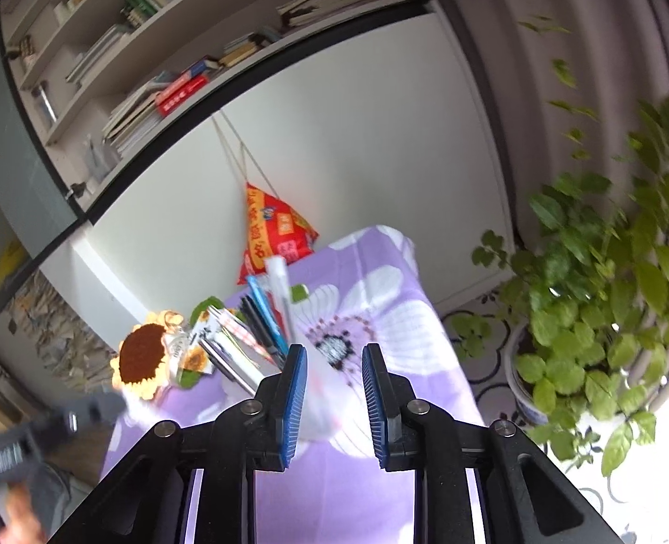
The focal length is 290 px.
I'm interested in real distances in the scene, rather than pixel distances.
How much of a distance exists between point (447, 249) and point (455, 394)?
0.613 m

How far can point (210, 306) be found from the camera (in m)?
0.448

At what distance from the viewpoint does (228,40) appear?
639 millimetres

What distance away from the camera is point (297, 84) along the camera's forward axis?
0.498m

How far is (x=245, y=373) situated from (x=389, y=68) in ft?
1.998

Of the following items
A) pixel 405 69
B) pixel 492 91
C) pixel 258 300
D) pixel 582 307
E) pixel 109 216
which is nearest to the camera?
pixel 258 300

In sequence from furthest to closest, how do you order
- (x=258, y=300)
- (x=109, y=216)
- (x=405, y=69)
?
(x=109, y=216)
(x=405, y=69)
(x=258, y=300)

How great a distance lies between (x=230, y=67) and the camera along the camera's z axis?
51.6 cm

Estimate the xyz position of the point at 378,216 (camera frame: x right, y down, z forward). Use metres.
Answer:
(0.106, -0.134, 0.681)

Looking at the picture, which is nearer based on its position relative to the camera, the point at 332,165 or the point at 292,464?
the point at 292,464

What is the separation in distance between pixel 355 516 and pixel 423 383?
0.413 feet

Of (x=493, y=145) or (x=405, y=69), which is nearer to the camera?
(x=405, y=69)

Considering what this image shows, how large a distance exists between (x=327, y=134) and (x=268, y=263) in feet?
1.524

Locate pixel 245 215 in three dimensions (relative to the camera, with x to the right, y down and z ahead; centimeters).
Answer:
(-20.6, -13.2, 64.2)

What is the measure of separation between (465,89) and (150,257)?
892 millimetres

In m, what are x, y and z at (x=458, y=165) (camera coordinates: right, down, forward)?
(0.301, -0.260, 0.625)

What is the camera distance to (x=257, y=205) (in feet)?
1.790

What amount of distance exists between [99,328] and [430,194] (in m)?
1.074

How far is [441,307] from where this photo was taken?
0.872m

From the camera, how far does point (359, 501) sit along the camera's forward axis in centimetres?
16.8

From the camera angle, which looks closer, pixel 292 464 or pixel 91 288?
pixel 292 464

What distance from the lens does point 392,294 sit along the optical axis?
1.062 ft

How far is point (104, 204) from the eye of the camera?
1.913 ft
